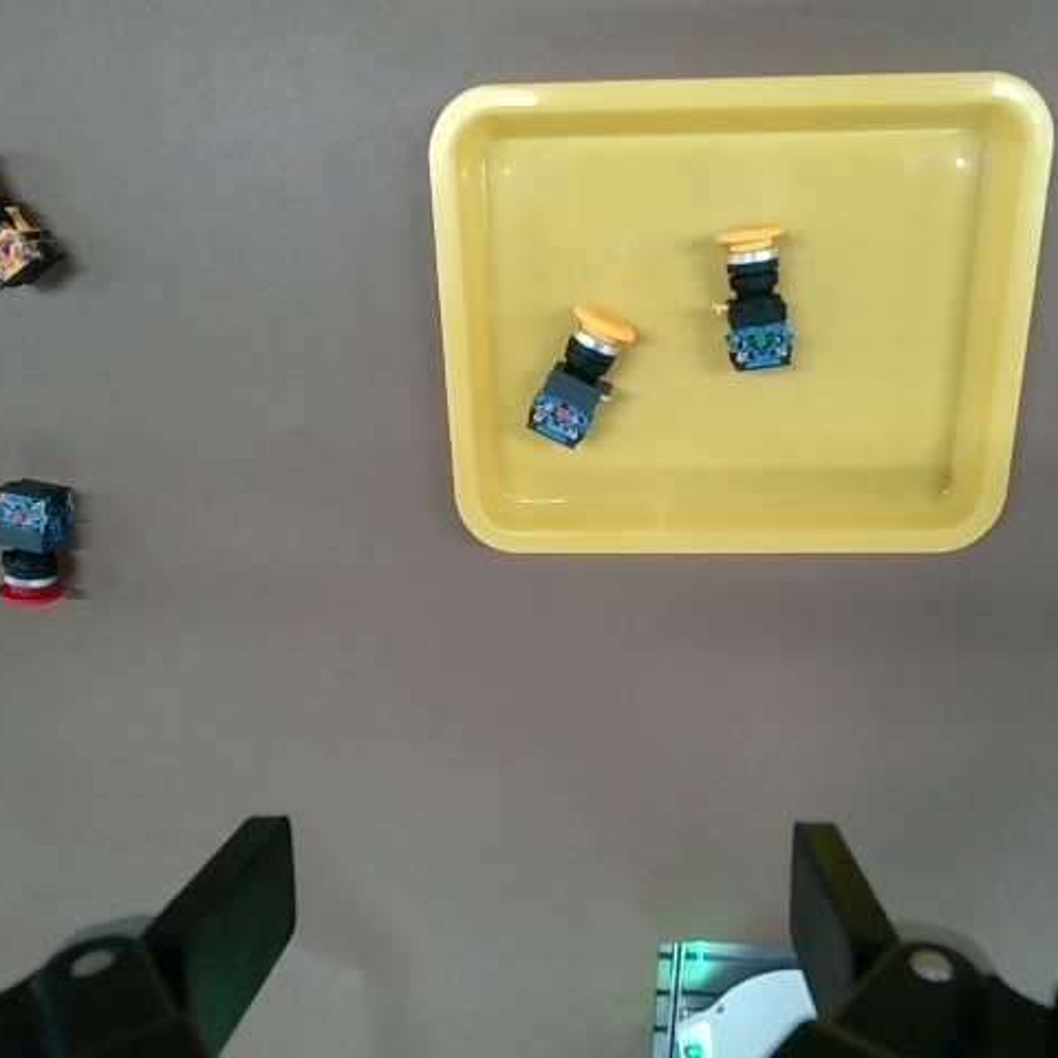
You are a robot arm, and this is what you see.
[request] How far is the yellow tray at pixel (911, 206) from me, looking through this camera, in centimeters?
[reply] 48.4 cm.
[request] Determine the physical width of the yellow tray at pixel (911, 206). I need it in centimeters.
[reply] 33.3 cm.
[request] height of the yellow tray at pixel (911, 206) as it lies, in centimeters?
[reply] 2.8 cm.
